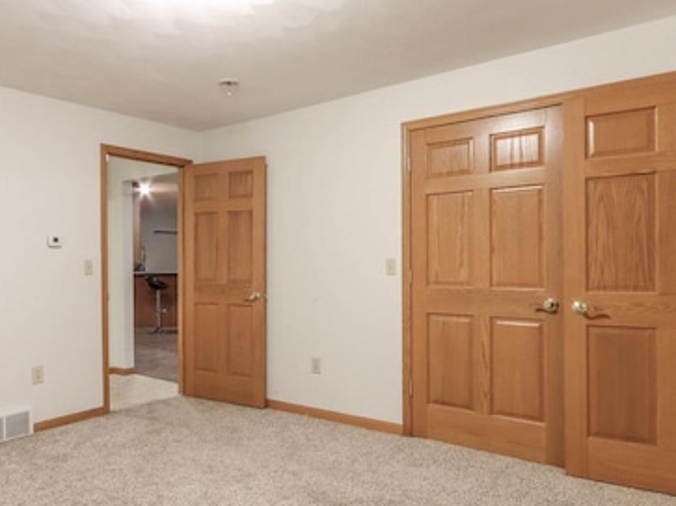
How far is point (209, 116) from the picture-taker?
455cm

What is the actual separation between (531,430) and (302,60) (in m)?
2.52

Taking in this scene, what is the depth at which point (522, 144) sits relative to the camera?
355 cm

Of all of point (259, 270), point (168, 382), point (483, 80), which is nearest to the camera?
point (483, 80)

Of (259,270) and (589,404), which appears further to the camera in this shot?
(259,270)

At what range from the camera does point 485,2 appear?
110 inches

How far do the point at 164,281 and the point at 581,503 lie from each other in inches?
303

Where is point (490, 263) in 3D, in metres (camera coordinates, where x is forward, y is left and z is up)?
(3.63, -0.90, -0.06)

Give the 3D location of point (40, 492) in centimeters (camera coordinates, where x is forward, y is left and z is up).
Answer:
(270, 151, -121)

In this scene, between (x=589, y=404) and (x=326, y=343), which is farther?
(x=326, y=343)

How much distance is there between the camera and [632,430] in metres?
3.15

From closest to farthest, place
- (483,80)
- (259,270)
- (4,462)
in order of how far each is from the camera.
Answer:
(4,462) < (483,80) < (259,270)

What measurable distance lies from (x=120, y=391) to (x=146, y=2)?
3581 millimetres

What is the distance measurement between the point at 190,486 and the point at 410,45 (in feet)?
8.68

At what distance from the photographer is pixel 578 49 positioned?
3.37m

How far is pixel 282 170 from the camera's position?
4531 millimetres

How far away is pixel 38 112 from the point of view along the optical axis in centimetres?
379

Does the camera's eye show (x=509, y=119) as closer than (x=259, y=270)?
Yes

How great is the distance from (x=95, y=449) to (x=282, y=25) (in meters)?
2.71

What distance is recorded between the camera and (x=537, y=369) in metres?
3.49

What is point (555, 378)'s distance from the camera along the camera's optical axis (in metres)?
3.43

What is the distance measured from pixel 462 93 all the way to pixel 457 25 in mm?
758

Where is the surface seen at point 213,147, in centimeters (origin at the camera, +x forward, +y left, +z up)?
(498, 112, 93)
